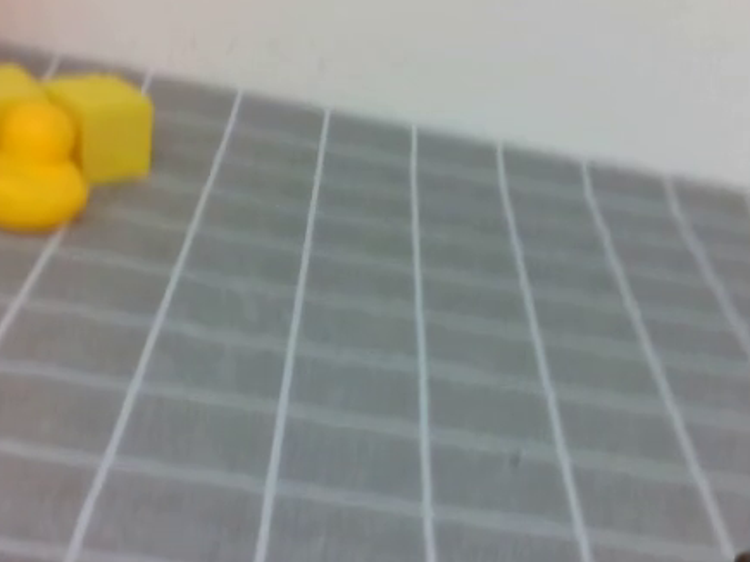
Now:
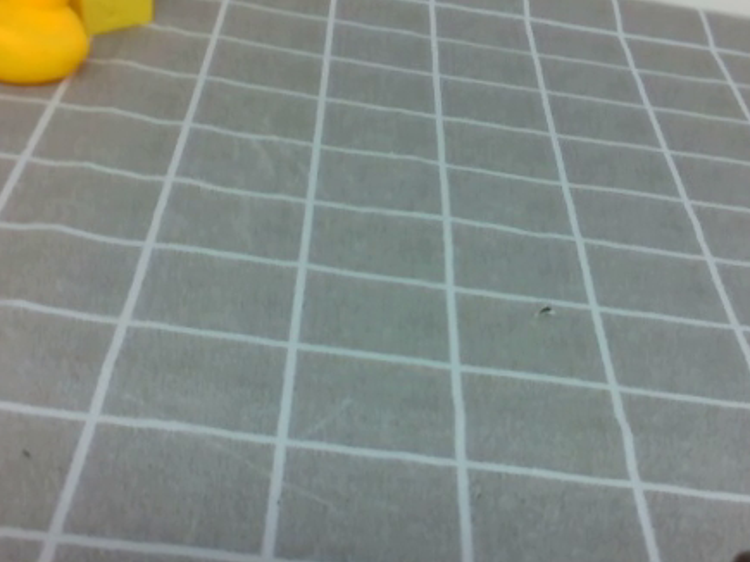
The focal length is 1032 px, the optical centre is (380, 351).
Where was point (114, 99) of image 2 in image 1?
[109, 246]
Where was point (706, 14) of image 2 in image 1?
[672, 181]
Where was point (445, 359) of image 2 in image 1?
[418, 503]
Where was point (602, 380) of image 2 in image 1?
[570, 526]
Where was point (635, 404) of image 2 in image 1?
[602, 549]
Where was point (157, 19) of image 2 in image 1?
[153, 173]
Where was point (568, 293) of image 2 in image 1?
[537, 443]
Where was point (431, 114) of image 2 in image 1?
[410, 268]
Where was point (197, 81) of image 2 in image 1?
[188, 231]
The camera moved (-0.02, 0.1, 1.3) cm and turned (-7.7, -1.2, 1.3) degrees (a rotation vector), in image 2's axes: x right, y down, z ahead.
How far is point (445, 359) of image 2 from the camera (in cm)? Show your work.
Match in image 1: (418, 503)
Lens distortion: small
Corrected for the turn = (418, 503) rotated by (7.7, 1.2, -1.3) degrees = (441, 362)
Shift in x = 441 − 445 = -4 px, too small to triangulate
Depth ≈ 31.8 cm
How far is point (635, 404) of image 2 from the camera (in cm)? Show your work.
Match in image 1: (602, 549)
Lens distortion: small
Corrected for the turn = (602, 549) rotated by (7.7, 1.2, -1.3) degrees = (624, 403)
Shift in x = 624 − 635 = -11 px
Pixels from centre = 624 − 380 = 244 px
Depth = (focal length × move right − pixels from centre × move ahead) / shift = (1032 × (-0.02) − 244 × 1.3) / (-11) = (-20.64 − 317.2) / (-11) = -337.84 / (-11) = 30.7 cm
